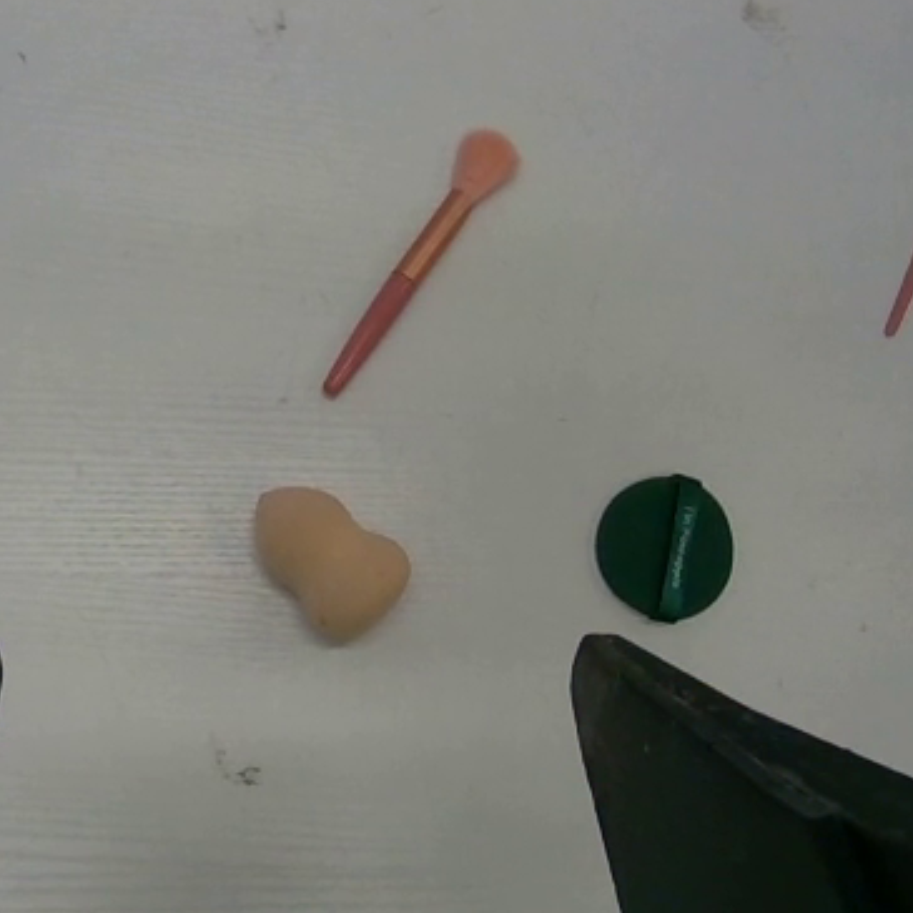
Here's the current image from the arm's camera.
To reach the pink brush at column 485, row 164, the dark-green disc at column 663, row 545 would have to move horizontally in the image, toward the left.
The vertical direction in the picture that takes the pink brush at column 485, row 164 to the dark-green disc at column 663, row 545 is down.
